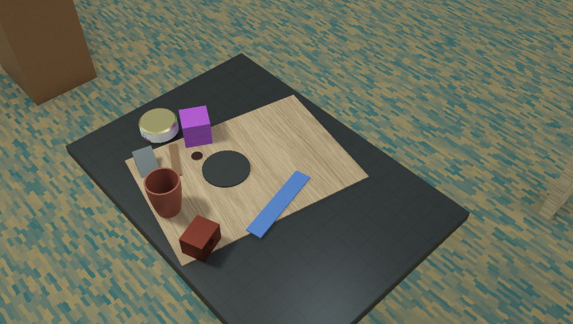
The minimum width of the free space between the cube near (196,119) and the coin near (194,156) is 1.8 centimetres.
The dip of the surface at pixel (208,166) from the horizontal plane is 0 deg.
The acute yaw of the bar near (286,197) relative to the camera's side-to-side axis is 57 deg.
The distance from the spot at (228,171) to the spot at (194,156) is 9.0 centimetres.
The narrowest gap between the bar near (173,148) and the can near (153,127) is 1.4 centimetres.
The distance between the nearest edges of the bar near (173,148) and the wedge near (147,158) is 2.4 centimetres.
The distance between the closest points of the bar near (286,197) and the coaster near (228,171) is 7.6 centimetres.
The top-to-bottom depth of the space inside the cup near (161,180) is 8.0 centimetres.
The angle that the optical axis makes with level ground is 48 deg.
